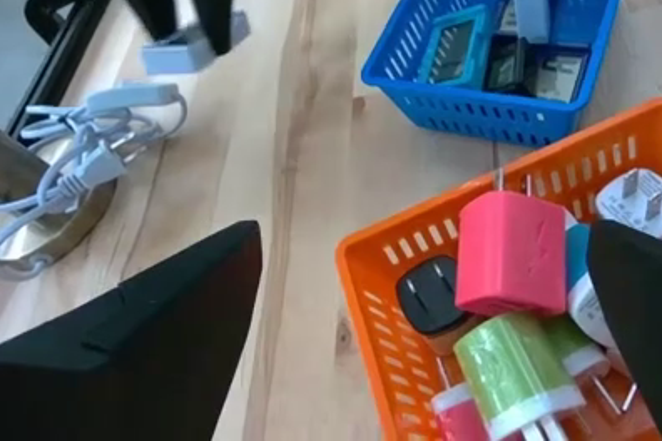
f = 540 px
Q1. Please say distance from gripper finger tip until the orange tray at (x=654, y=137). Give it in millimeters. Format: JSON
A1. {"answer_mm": 153}

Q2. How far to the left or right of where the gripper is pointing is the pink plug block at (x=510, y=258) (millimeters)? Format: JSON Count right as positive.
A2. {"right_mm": 34}

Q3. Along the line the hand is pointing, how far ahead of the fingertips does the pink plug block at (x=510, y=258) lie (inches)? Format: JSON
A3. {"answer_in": 2.5}

